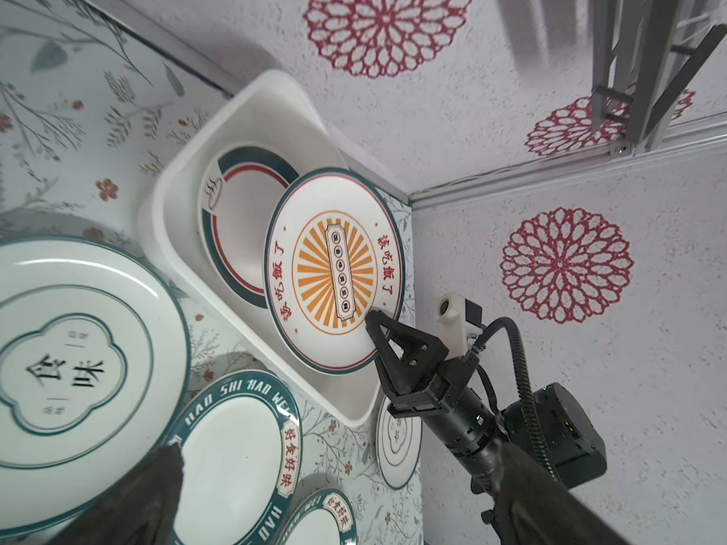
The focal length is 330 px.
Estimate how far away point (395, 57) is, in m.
0.392
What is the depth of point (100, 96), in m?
0.275
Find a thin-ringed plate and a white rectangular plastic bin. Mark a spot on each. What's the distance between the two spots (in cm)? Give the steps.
Thin-ringed plate: at (248, 178), depth ≈ 35.7 cm
White rectangular plastic bin: at (271, 114), depth ≈ 36.1 cm
Offset across the image ≈ 7.0 cm
Depth offset = 36.1 - 35.7 = 0.4 cm
Total distance = √(offset across the image² + depth offset²) = √(7.0² + 0.4²) = 7.0 cm
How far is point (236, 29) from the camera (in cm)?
34.4
